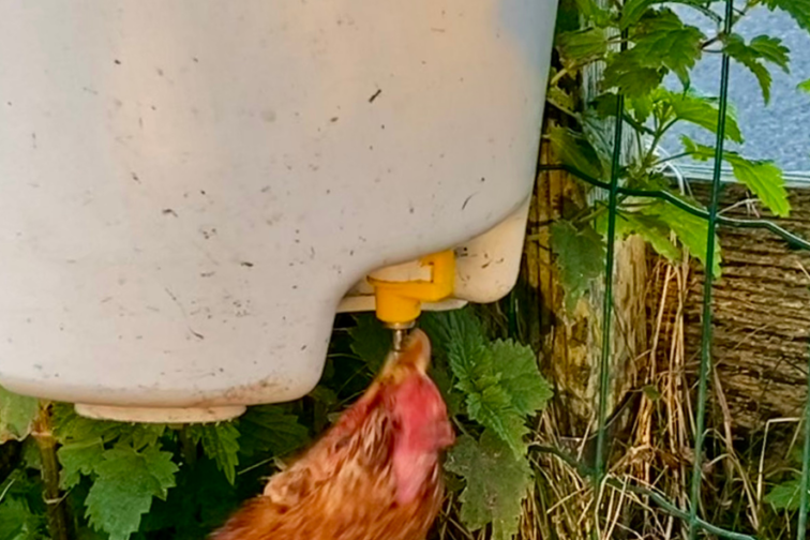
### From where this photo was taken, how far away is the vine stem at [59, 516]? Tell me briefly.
The vine stem at [59, 516] appears at a camera distance of 1.39 m.

